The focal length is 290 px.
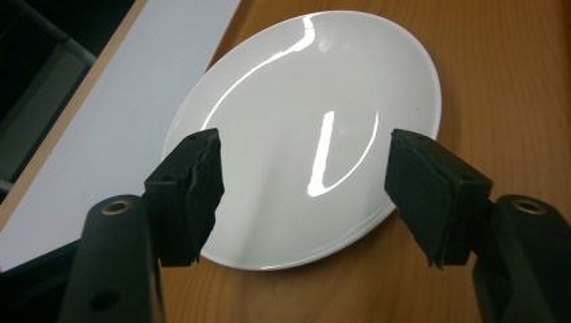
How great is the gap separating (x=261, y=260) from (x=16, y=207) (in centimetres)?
36.9

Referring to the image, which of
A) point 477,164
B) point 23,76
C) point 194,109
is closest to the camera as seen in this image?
point 477,164

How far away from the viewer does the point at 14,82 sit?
1424mm

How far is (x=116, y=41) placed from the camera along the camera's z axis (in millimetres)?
514

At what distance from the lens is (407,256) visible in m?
0.14

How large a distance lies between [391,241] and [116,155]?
0.951 ft

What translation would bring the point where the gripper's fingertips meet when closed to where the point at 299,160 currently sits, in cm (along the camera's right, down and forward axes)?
(0.5, 0.4, 8.9)

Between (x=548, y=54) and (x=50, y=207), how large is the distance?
0.45 meters

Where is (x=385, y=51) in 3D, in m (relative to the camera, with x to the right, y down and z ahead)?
(0.067, -0.073, 0.194)

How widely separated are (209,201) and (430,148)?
70 millimetres

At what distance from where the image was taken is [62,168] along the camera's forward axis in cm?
34.8

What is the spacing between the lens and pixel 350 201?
16.2cm

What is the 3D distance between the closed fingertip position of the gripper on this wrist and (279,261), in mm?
71

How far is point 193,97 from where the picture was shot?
25.6cm

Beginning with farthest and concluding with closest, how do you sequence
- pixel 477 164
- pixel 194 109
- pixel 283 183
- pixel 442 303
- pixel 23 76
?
pixel 23 76 → pixel 194 109 → pixel 283 183 → pixel 477 164 → pixel 442 303

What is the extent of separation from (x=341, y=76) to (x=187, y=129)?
0.435ft

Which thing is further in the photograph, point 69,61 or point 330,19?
point 69,61

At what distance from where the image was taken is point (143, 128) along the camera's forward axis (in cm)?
31.4

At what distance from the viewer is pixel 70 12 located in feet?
4.62

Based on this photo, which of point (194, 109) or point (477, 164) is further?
point (194, 109)

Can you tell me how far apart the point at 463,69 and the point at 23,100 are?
1882 millimetres

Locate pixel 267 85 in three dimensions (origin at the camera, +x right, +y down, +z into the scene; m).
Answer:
(-0.016, -0.065, 0.249)

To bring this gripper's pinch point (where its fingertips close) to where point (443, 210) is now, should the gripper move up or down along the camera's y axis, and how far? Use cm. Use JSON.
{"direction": "down", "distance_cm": 1.8}

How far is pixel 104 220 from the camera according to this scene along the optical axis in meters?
0.07

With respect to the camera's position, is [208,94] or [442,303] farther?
[208,94]

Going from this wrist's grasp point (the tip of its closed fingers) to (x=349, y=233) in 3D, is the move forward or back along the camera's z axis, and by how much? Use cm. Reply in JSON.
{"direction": "forward", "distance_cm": 3.6}

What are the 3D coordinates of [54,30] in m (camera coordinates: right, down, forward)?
(-1.123, -0.639, 1.408)
